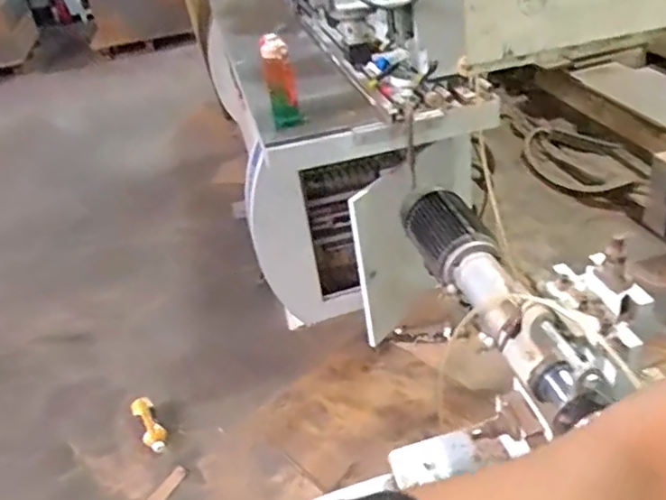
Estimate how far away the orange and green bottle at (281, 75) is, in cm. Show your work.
Edges: (269, 33), (291, 127)
Actual span ~ 23.0 cm
Apparent span = sqrt((291 - 269)**2 + (127 - 33)**2) = 97 px
Focal length ~ 620 px
Distance from the camera = focal length * actual span / apparent span = 620 * 23.0 / 97 = 147.0 cm
